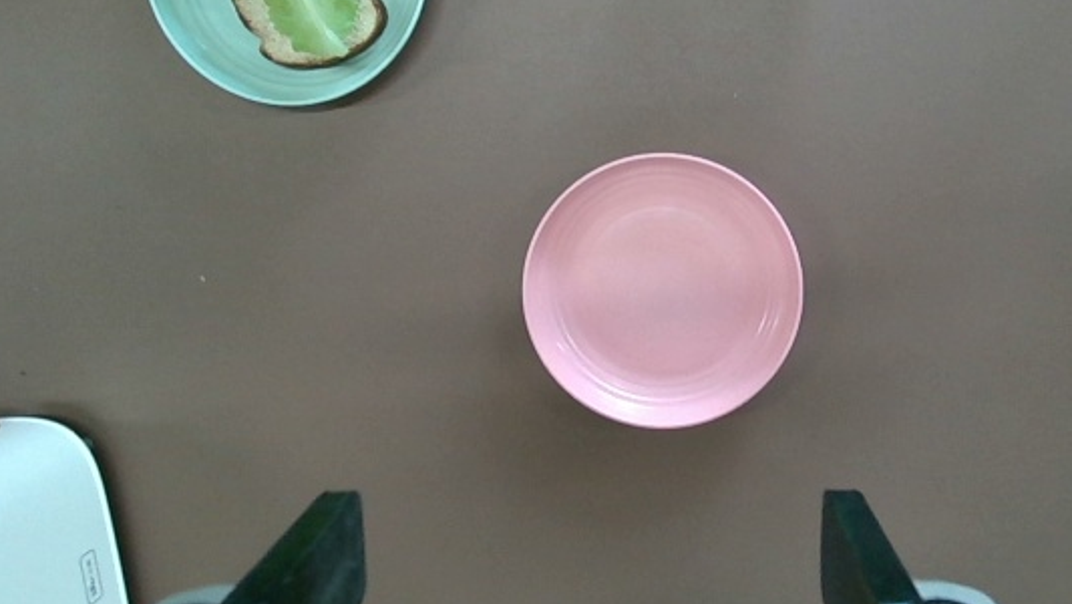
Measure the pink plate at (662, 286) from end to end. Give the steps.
Physical size ≈ 19.6 cm
Edge pixels: (523, 290), (801, 290)
Size in pixels = 801 - 523 = 278 px
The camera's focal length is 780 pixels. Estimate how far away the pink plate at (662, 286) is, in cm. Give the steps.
Depth = focal length · physical size / size in pixels = 780 · 19.6 / 278 = 55.0 cm
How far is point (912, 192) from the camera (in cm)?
56.2
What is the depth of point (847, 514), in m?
0.136
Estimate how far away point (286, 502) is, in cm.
59.5
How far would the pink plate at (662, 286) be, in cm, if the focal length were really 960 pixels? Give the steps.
Depth = focal length · physical size / size in pixels = 960 · 19.6 / 278 = 67.7 cm
